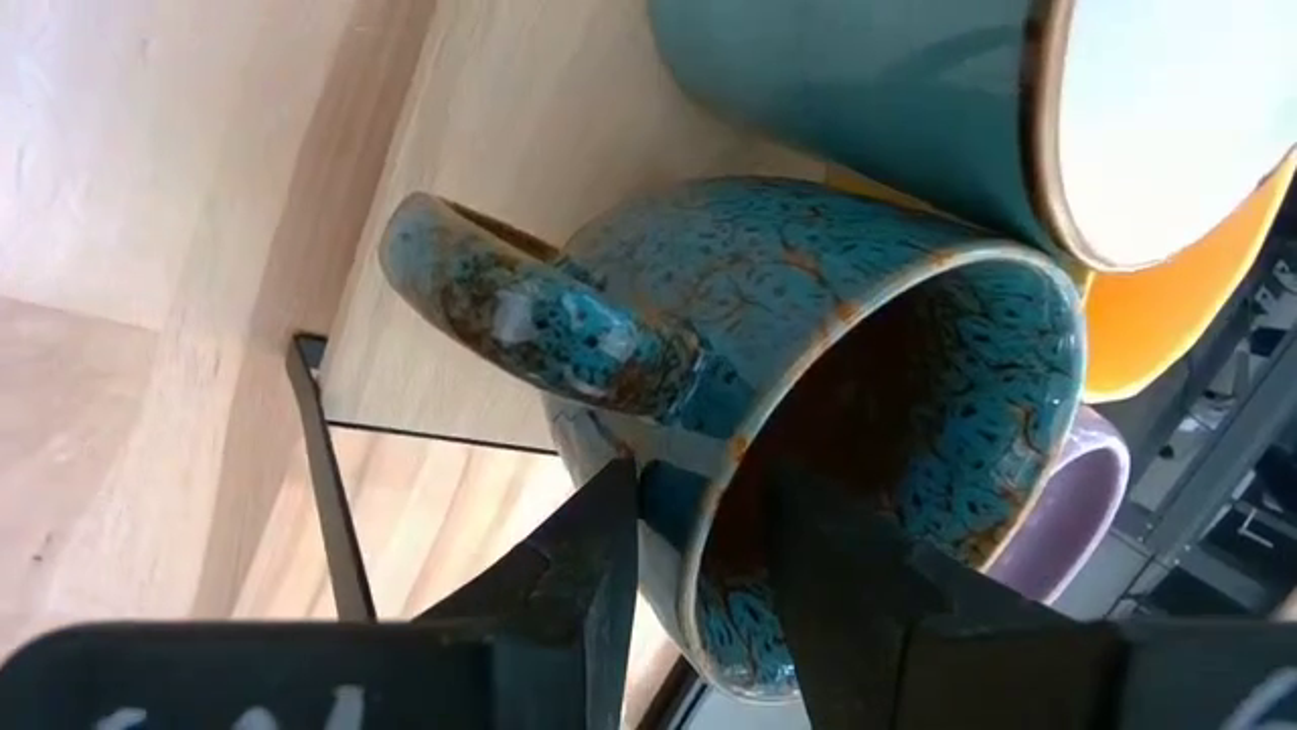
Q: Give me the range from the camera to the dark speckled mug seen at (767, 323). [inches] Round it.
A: 4 in.
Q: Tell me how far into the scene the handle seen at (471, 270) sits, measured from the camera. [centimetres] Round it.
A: 9 cm.
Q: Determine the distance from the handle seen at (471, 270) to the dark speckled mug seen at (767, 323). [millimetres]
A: 44 mm.
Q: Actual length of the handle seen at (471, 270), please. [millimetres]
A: 57 mm.
